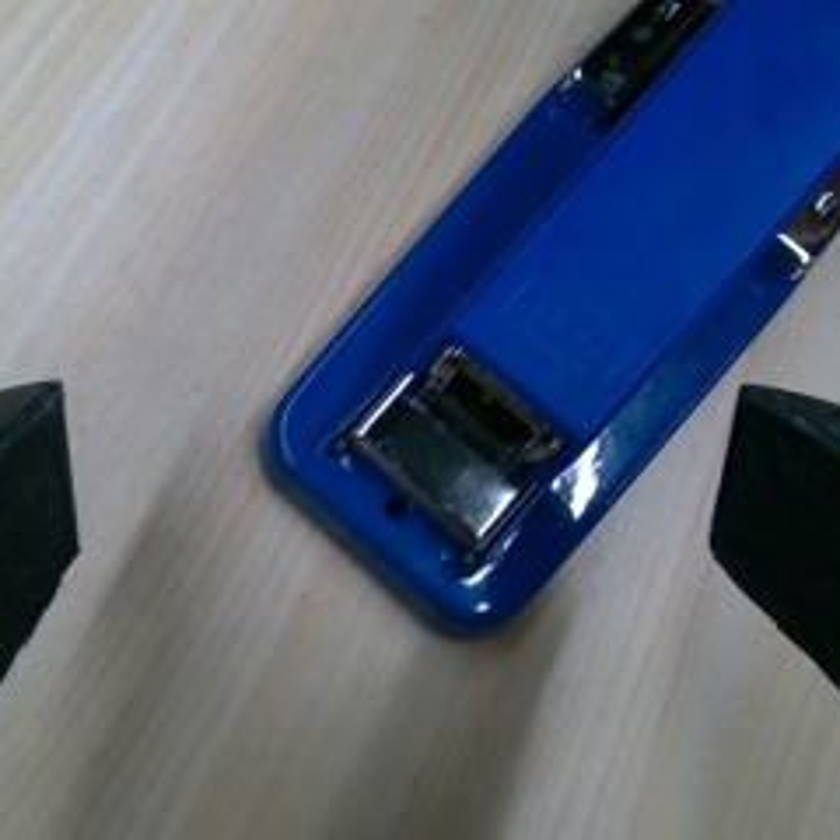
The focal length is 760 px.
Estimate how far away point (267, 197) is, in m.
0.14
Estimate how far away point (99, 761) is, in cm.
10.9
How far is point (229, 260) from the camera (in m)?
0.13
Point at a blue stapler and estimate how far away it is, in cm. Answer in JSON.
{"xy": [498, 390], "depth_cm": 10.3}
